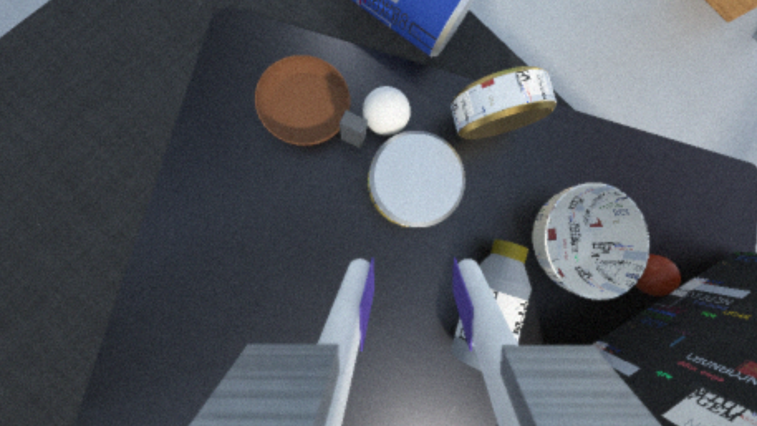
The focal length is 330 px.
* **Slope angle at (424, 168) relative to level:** 0 deg
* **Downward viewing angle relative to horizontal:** 85 deg
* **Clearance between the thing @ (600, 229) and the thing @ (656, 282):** 22 mm
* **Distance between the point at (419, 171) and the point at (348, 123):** 72 mm
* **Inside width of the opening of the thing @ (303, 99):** 79 mm
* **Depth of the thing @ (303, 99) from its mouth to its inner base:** 15 mm
